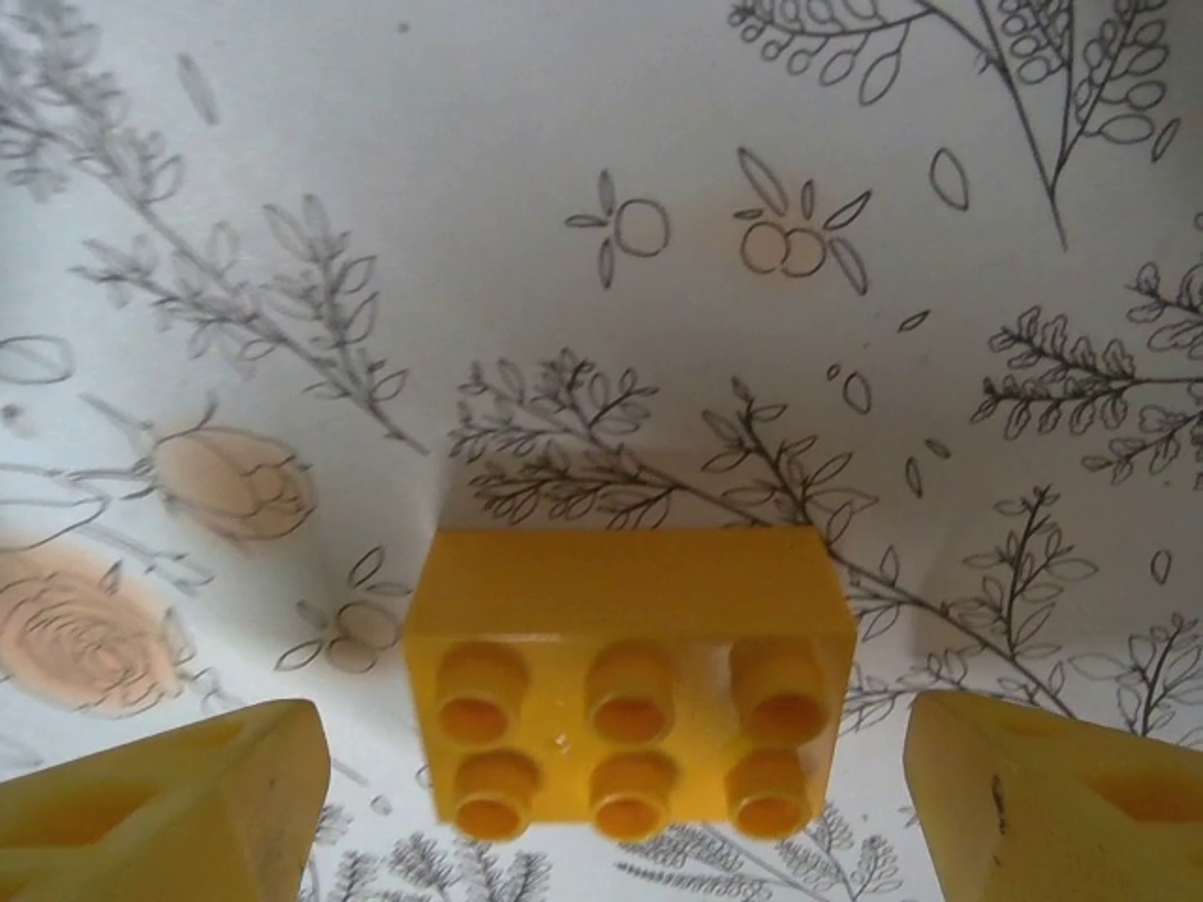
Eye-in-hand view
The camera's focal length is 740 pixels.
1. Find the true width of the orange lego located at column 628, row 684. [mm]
47
